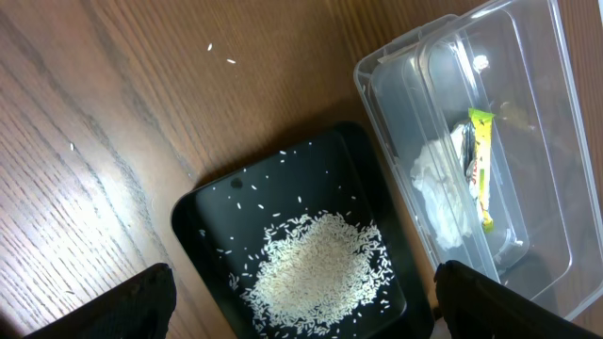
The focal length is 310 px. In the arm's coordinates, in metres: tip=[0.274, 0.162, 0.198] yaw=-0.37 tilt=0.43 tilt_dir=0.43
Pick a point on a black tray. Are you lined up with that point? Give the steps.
Black tray: at (327, 173)
Where the gripper would land: (235, 174)
Error right in the picture: about 0.094 m
Error up in the picture: about -0.003 m
Picture right, in the arm's axes = (cos(yaw), sin(yaw)) = (cos(-0.37), sin(-0.37)) = (0.932, -0.362)
Picture up, in the arm's axes = (-sin(yaw), cos(yaw)) = (0.362, 0.932)
Move = error right * picture right + error up * picture up = 0.094 * (0.932, -0.362) + (-0.003) * (0.362, 0.932) = (0.087, -0.037) m
Goal = tip + move = (0.274, 0.162) + (0.087, -0.037) = (0.361, 0.125) m
Length of the move = sqrt(0.087^2 + (-0.037)^2) = 0.095 m
Lined up (within 0.02 m)? 0.095 >= 0.02, so no
